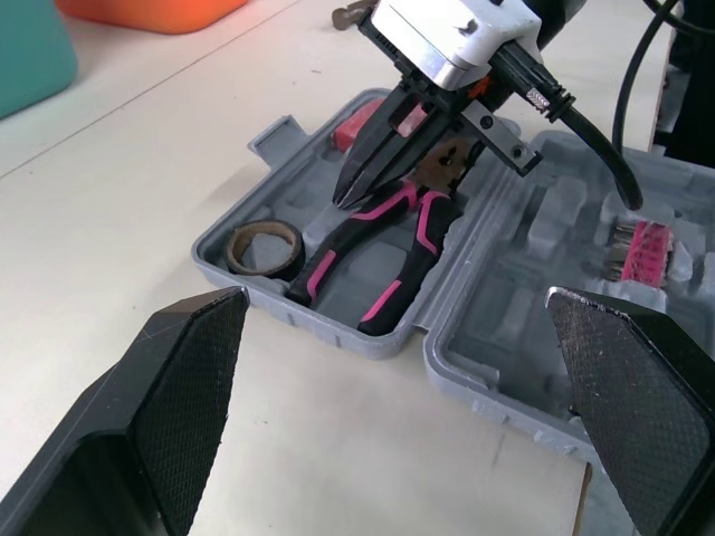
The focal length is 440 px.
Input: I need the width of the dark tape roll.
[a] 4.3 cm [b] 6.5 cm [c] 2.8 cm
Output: a
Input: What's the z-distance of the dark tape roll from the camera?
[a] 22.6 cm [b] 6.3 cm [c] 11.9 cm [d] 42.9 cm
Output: a
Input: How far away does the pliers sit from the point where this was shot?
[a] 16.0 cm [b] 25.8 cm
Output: b
